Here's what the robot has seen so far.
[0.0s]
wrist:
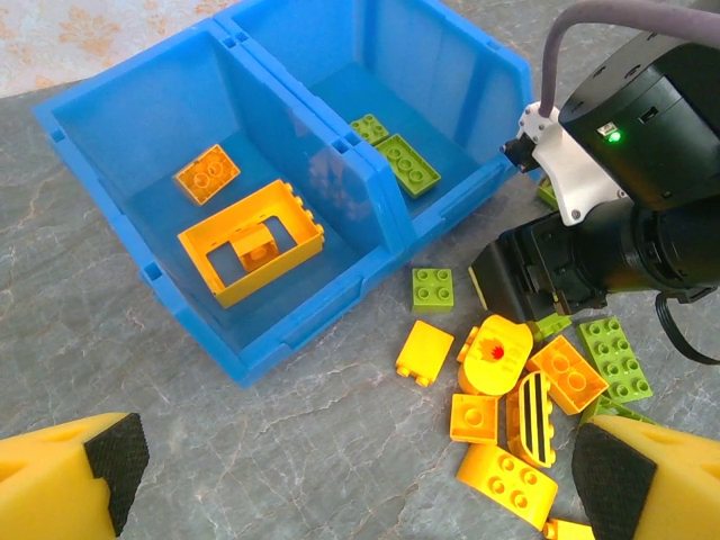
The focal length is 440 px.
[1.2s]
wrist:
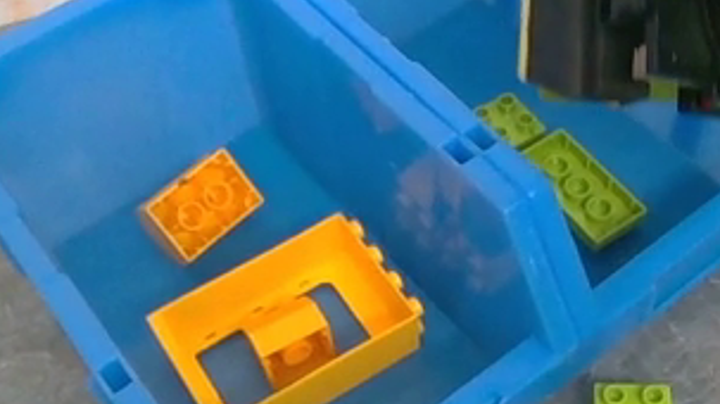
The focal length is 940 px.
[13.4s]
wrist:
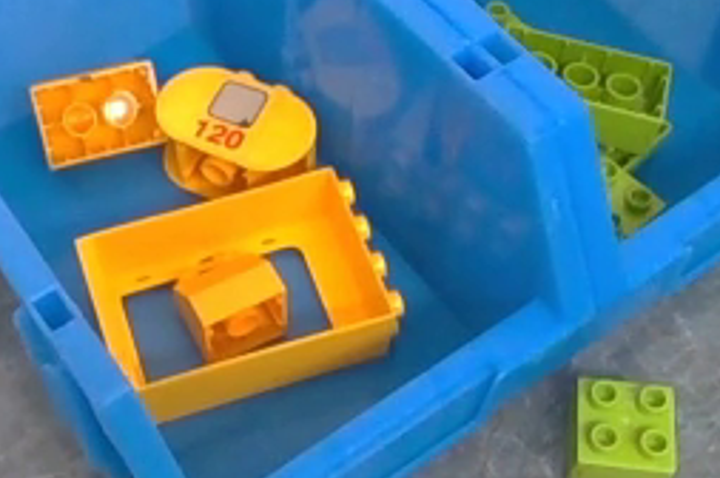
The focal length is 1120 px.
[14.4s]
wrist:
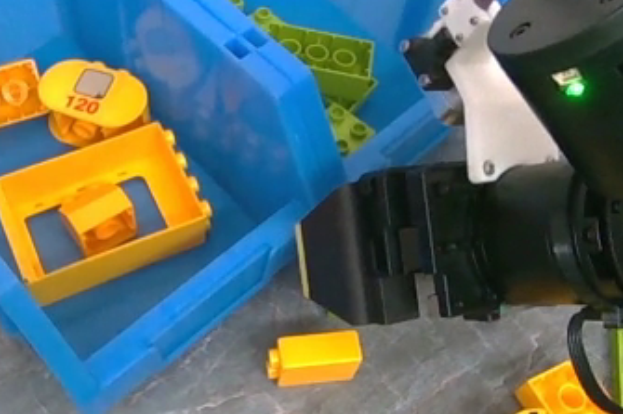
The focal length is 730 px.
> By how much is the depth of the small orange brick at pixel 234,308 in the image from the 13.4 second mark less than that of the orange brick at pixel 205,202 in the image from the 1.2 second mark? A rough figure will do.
62 millimetres
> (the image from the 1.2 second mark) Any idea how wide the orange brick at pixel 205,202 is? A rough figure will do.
49 millimetres
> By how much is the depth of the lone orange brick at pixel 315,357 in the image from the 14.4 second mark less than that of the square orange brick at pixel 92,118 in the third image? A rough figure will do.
93 millimetres
